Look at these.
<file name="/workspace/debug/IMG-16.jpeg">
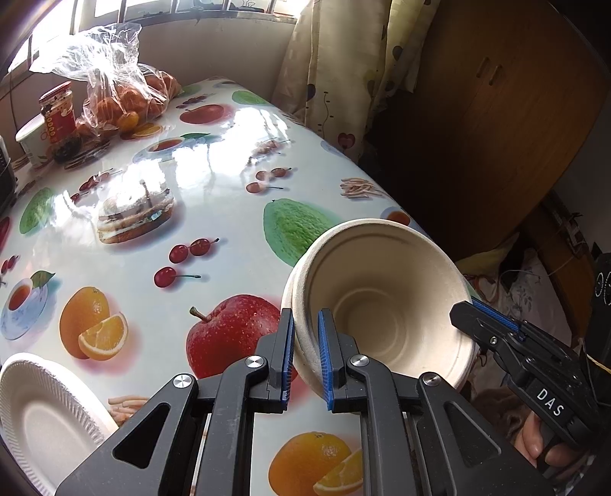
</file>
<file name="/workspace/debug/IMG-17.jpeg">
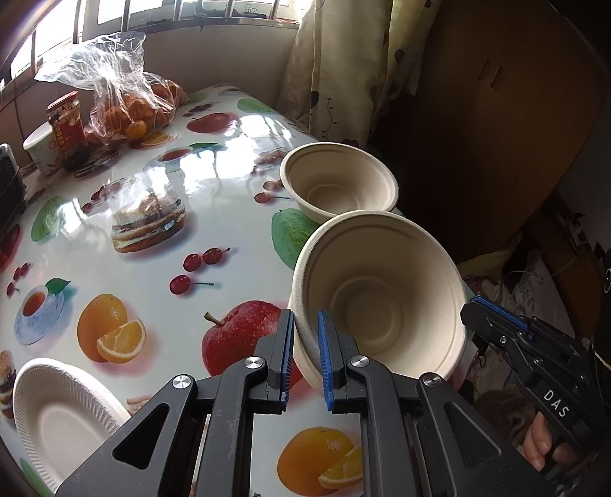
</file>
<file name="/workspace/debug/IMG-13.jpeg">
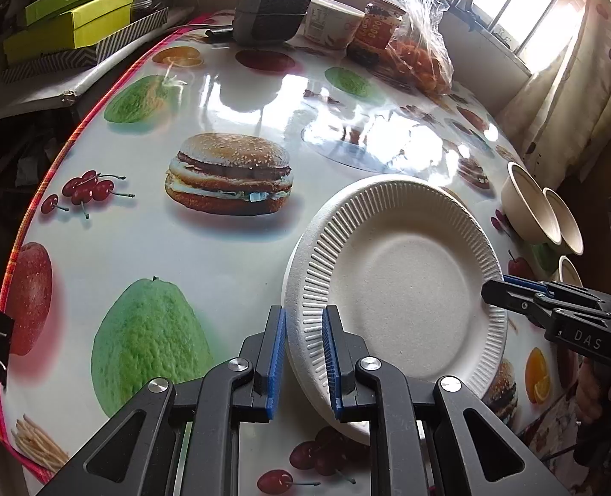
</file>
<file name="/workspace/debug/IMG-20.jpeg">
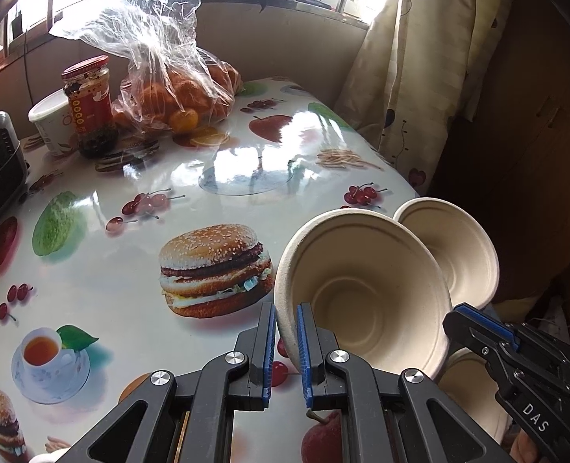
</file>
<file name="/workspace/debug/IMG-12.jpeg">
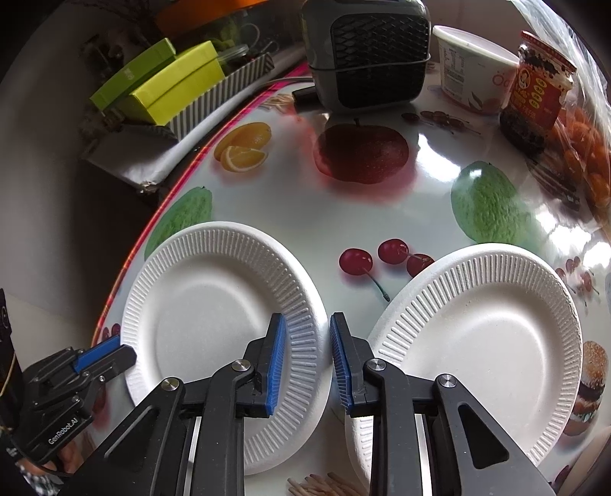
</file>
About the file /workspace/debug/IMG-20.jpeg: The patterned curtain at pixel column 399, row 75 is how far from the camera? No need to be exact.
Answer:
0.37 metres.
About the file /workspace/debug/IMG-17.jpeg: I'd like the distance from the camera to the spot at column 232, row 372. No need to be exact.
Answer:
0.07 metres.
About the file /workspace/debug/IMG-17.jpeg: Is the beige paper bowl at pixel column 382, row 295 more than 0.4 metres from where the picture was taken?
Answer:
No.
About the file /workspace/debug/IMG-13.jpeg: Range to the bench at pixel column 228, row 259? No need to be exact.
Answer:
0.15 metres.
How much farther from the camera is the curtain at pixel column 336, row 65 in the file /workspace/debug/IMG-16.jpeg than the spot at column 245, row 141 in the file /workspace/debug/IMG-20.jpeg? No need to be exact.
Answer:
0.08 metres.
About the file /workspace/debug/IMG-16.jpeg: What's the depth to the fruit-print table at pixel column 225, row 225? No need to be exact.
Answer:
0.22 metres.
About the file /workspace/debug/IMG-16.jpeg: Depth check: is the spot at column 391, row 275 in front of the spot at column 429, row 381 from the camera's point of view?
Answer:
No.
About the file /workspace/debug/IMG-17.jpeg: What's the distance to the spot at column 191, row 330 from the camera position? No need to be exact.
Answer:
0.17 metres.
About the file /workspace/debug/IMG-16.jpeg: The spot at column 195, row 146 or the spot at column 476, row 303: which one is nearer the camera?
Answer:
The spot at column 476, row 303.
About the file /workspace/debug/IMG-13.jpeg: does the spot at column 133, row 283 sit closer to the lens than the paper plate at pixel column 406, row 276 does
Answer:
Yes.
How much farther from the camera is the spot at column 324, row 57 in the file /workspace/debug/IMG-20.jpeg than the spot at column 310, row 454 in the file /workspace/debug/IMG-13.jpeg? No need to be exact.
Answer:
0.41 metres.
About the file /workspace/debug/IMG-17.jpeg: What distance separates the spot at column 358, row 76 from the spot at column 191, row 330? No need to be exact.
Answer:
0.56 metres.
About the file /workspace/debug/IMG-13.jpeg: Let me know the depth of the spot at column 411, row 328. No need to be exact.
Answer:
0.15 metres.
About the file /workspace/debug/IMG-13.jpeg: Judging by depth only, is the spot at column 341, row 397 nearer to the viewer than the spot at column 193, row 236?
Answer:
Yes.
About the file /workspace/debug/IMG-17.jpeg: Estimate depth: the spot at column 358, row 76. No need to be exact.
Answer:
0.40 metres.
